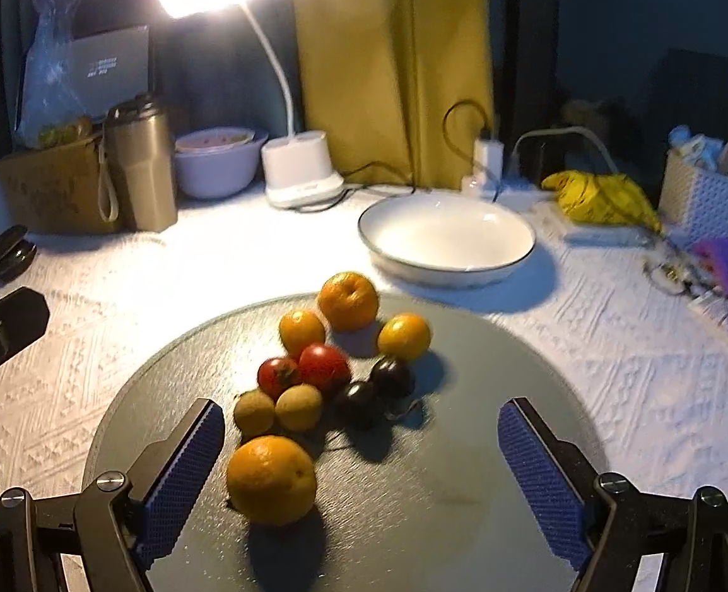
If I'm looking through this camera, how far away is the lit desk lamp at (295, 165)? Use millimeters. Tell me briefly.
Roughly 501 millimetres.
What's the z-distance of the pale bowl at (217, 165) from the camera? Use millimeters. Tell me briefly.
461 millimetres from the camera.
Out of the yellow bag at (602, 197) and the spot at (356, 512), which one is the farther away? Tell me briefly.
The yellow bag at (602, 197), it's more distant.
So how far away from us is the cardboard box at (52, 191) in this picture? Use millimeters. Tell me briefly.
About 392 millimetres.
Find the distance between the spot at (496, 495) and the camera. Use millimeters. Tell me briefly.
175 millimetres, roughly.
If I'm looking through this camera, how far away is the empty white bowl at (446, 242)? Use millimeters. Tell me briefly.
I'd estimate 395 millimetres.
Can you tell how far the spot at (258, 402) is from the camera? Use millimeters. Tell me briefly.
Roughly 206 millimetres from the viewpoint.
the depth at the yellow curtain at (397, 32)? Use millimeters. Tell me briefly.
404 millimetres.
